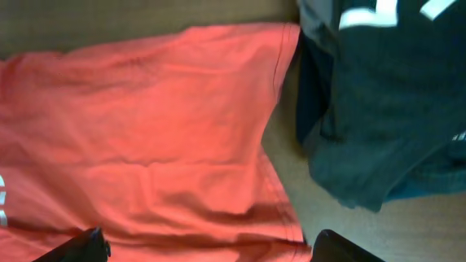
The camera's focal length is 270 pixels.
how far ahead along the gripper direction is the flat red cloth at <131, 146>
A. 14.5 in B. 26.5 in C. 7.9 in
C
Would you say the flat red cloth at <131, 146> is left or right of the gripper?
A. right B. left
B
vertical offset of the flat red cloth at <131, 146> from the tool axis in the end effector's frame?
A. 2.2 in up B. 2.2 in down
B
